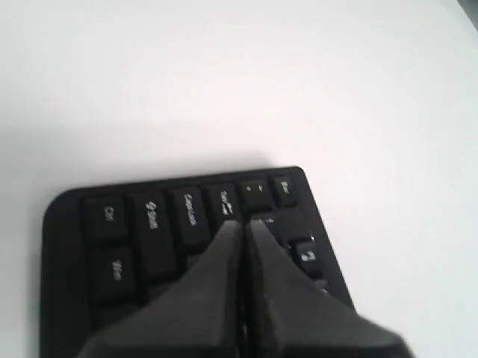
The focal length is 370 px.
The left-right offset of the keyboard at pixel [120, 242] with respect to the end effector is 5.4 cm left.
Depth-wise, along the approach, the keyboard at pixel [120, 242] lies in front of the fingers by 4.3 cm.
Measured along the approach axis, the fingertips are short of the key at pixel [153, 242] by 4.5 cm.
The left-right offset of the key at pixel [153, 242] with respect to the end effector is 4.0 cm left.
